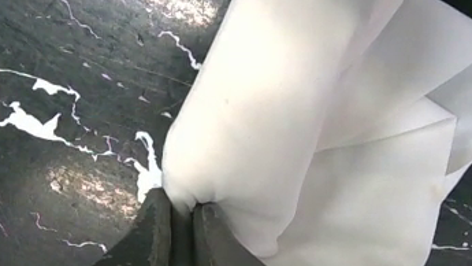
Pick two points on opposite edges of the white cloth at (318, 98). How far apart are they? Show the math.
Actual size ≈ 7.8 cm
Edges: (215, 41), (459, 177)
Apparent size = √((459 - 215)² + (177 - 41)²) = 279 px
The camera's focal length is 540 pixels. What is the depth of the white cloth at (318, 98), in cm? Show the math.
Depth = focal length · actual size / apparent size = 540 · 7.8 / 279 = 15.1 cm
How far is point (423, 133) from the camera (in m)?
0.143
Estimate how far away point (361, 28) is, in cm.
12.5
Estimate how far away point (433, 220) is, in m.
0.151
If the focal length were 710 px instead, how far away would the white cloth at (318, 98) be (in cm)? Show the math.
Depth = focal length · actual size / apparent size = 710 · 7.8 / 279 = 19.8 cm
